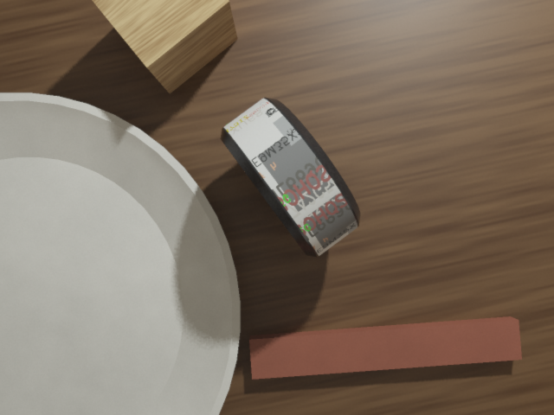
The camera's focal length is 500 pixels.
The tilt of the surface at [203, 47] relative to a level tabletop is 90°.
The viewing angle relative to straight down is 1°.
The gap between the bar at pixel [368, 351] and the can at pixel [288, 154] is 54 millimetres.
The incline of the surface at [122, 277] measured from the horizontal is 0°.
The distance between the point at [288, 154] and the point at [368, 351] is 140 millimetres.
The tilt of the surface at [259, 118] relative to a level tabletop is 47°.
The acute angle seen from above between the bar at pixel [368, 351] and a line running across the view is 4°.
